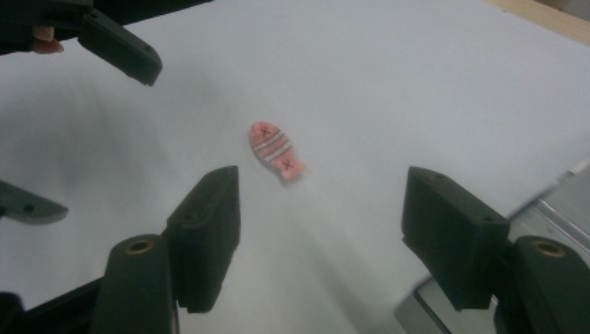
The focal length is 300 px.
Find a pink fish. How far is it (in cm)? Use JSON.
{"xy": [269, 141], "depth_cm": 20.6}
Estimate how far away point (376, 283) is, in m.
0.150
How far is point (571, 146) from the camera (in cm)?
20.0
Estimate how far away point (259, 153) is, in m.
0.201
